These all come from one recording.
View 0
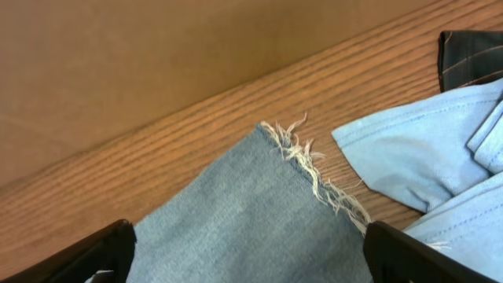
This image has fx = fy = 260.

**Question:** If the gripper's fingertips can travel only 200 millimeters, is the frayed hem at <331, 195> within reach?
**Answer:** yes

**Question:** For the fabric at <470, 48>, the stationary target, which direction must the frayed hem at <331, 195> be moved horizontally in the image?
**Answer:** right

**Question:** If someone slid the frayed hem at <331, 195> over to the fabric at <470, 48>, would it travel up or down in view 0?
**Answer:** up

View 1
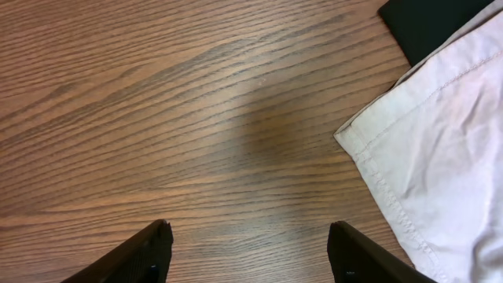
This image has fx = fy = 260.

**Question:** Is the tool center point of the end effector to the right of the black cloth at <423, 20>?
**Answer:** no

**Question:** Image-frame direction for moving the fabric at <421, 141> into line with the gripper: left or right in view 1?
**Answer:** left

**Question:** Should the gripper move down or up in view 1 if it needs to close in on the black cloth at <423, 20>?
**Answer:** up

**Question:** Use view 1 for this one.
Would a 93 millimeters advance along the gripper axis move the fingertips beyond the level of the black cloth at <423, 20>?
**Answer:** no

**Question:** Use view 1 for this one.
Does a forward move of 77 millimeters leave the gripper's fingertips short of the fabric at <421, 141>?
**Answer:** yes

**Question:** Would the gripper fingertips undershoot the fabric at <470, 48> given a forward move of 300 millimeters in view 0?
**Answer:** no

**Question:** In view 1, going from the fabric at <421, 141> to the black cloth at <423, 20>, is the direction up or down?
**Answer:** up

